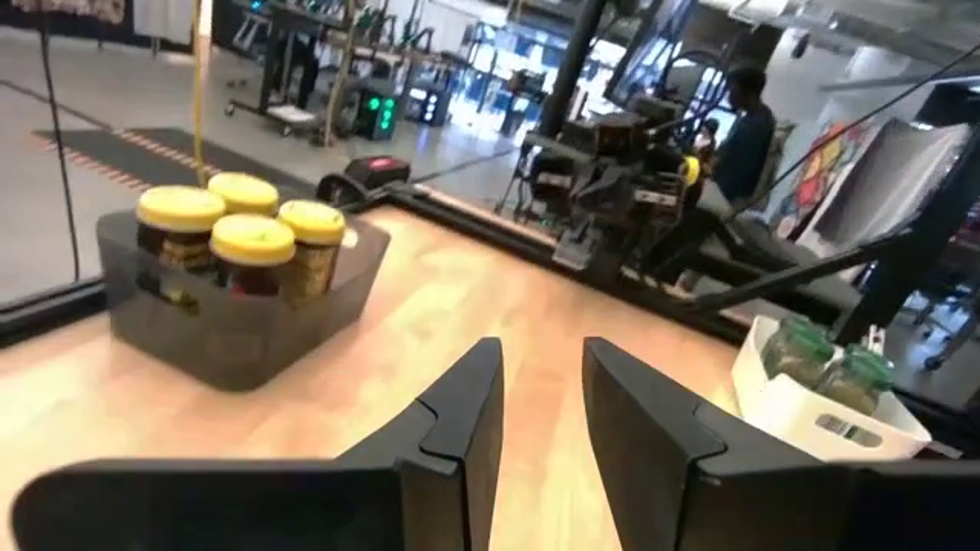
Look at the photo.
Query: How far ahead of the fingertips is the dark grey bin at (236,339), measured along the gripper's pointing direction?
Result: about 187 millimetres
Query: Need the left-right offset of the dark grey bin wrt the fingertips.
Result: 176 millimetres left
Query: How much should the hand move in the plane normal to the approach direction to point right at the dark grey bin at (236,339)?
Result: 176 millimetres left, then 88 millimetres down
